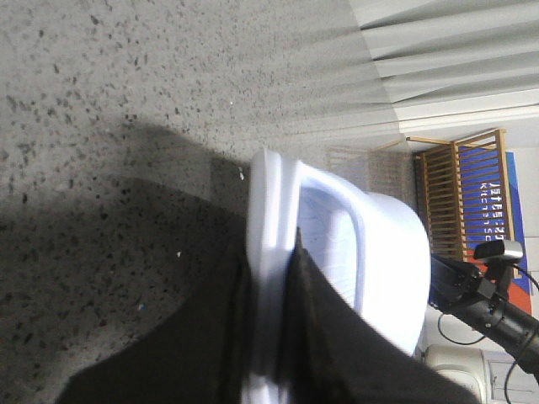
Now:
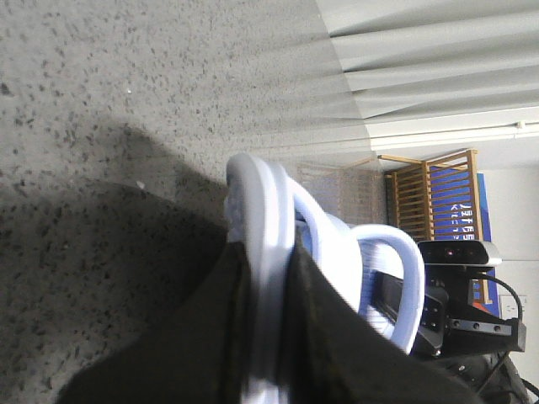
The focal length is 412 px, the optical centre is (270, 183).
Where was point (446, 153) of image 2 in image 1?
[475, 133]
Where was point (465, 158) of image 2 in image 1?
[493, 138]
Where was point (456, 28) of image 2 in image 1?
[481, 16]
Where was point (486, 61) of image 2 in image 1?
[511, 45]
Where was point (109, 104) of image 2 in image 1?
[217, 116]
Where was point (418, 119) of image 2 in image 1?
[446, 102]
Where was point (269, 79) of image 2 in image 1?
[312, 79]
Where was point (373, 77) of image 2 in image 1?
[402, 64]
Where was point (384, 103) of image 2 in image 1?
[412, 87]
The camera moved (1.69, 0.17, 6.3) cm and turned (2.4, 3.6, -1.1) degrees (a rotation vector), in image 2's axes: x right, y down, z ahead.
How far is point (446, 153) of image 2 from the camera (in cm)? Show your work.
Same point in image 1: (475, 133)
Lens distortion: small
With the camera's turn undone = (475, 133) rotated by (-2.4, -3.6, 1.1) degrees = (444, 155)
Disparity in x = 444 − 446 = -2 px, too small to triangulate
Estimated depth ≈ 119.4 cm
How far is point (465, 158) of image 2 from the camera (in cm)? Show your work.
Same point in image 1: (493, 138)
Lens distortion: small
With the camera's turn undone = (493, 138) rotated by (-2.4, -3.6, 1.1) degrees = (461, 160)
Disparity in x = 461 − 465 = -4 px, too small to triangulate
Estimated depth ≈ 118.1 cm
